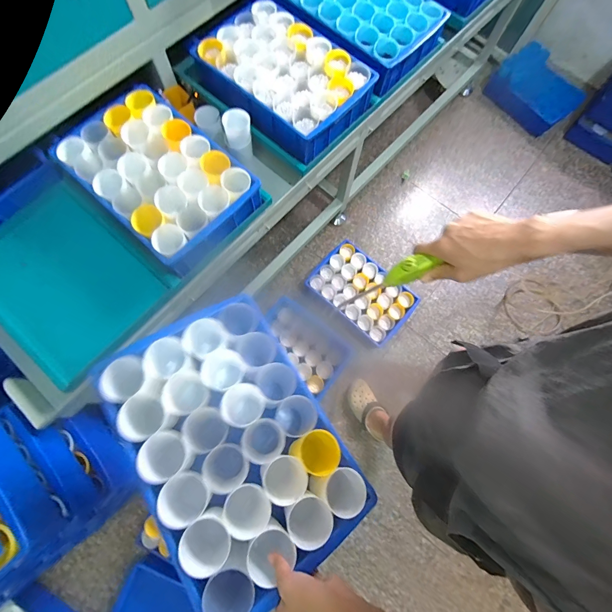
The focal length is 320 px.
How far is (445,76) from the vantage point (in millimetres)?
1483

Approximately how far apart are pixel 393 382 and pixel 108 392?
105.4 centimetres

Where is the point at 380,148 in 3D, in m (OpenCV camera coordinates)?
(0.361, -0.761, 1.550)

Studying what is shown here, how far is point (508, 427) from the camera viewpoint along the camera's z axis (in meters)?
0.245

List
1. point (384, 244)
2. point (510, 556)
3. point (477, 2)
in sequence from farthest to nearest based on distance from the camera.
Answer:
point (384, 244), point (477, 2), point (510, 556)

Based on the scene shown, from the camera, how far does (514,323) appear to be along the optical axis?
53.03 inches

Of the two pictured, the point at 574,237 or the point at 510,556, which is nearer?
the point at 510,556

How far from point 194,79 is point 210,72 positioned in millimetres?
72

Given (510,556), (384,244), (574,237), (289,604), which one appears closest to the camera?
(510,556)

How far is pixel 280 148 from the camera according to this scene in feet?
2.625

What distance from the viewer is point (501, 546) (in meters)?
0.204

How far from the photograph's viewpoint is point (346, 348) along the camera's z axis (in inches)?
49.65

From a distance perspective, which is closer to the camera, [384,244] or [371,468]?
[371,468]

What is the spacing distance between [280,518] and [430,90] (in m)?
1.798

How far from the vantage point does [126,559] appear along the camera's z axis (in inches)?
42.84

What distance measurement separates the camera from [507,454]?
9.04 inches

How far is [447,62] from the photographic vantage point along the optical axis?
145.2 cm

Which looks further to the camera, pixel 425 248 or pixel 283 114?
pixel 283 114

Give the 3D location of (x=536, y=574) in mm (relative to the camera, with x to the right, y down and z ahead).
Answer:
(130, 152, 181)

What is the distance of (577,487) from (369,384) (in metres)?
1.107

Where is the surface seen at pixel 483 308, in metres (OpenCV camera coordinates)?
(0.752, 0.012, 1.357)

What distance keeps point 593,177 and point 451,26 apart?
3.625ft

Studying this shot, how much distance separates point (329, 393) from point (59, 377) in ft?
2.791
